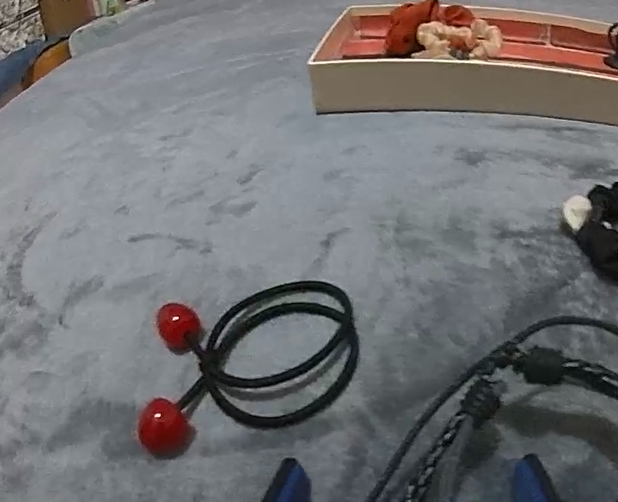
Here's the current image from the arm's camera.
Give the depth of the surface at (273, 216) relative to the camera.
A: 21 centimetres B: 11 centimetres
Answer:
A
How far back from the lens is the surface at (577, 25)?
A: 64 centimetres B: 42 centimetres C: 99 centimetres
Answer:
B
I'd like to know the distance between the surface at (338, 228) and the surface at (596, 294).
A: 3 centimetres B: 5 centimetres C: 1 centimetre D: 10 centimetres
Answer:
D
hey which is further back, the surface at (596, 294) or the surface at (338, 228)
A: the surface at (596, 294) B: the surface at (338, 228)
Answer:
B
